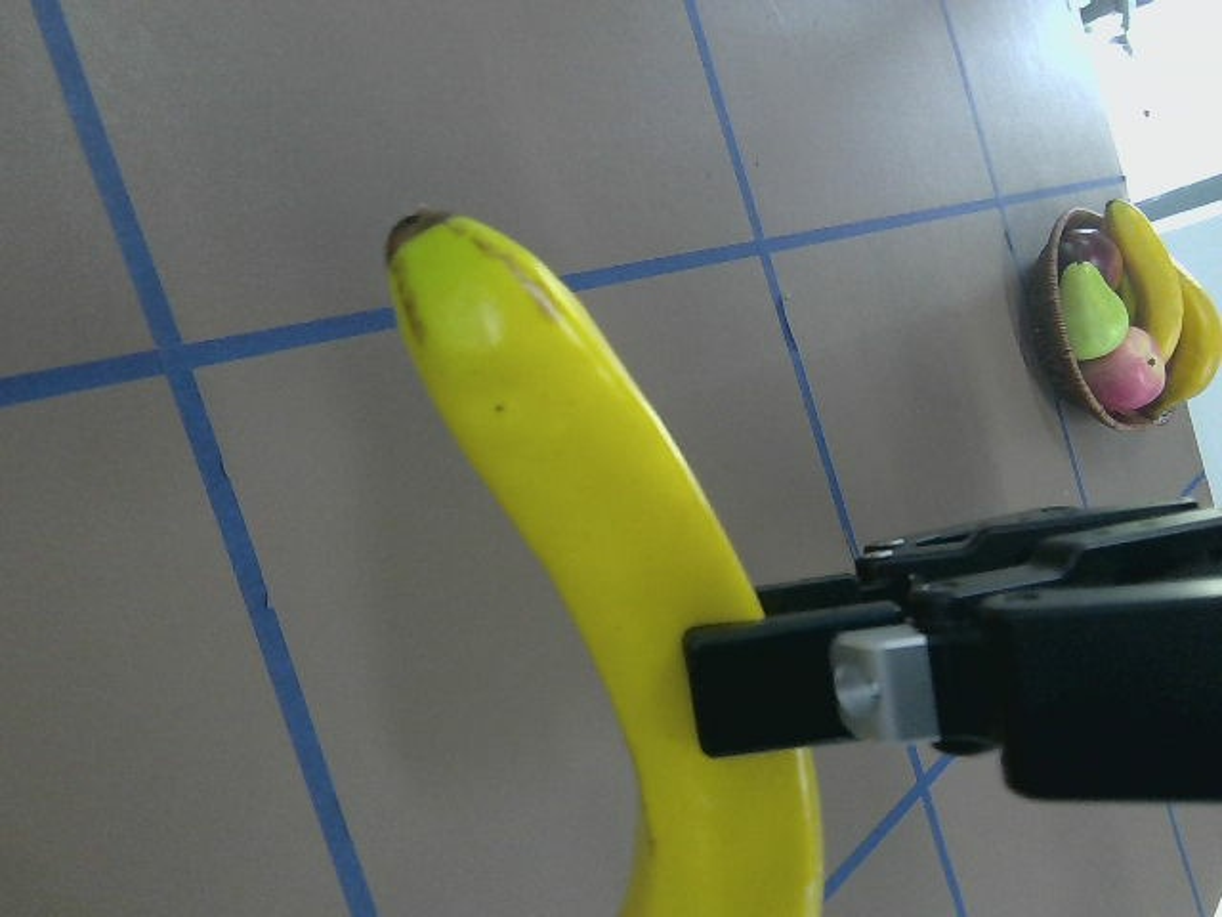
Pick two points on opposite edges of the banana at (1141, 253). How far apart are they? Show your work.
Real size ~ 15.5 cm
Endpoints: (1124, 202), (1173, 348)
Size in the image = sqrt((1173 - 1124)**2 + (348 - 202)**2) = 154 px
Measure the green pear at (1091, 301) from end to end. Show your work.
Real size ~ 8.8 cm
Endpoints: (1082, 263), (1105, 354)
Size in the image = sqrt((1105 - 1082)**2 + (354 - 263)**2) = 94 px
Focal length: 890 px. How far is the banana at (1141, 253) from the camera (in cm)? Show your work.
Depth = focal length * real size / size in the image = 890 * 15.5 / 154 = 89.6 cm
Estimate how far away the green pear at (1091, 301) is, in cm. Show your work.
Depth = focal length * real size / size in the image = 890 * 8.8 / 94 = 83.3 cm
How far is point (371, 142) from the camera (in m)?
0.419
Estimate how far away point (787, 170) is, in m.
0.641
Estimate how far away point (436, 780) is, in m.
0.392
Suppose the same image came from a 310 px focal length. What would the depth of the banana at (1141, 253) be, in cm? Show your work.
Depth = focal length * real size / size in the image = 310 * 15.5 / 154 = 31.2 cm
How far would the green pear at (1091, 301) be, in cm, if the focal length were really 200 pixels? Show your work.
Depth = focal length * real size / size in the image = 200 * 8.8 / 94 = 18.7 cm
